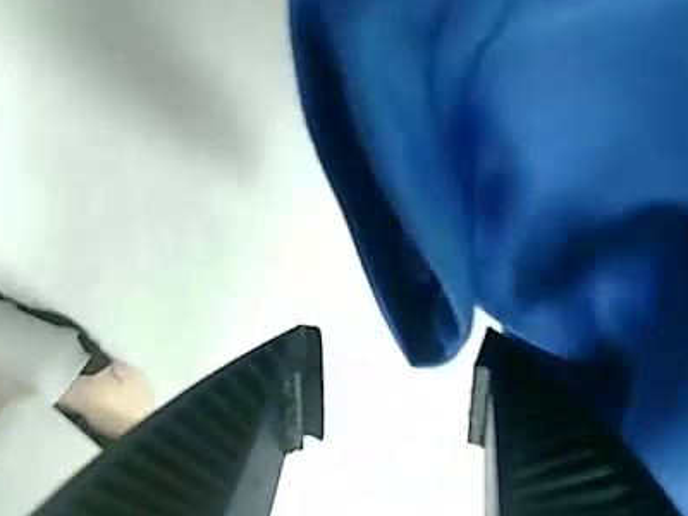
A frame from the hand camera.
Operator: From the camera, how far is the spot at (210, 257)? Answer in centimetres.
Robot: approximately 15.7 cm
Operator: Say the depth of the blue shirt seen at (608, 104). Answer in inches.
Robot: approximately 4.5 in
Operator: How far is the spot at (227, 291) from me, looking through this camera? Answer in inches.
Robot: approximately 6.3 in
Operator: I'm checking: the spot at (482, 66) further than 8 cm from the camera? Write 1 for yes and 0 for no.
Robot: 1
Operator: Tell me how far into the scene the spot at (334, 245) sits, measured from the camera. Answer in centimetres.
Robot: approximately 14.7 cm
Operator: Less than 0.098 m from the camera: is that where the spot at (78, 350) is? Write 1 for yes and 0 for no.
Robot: 0
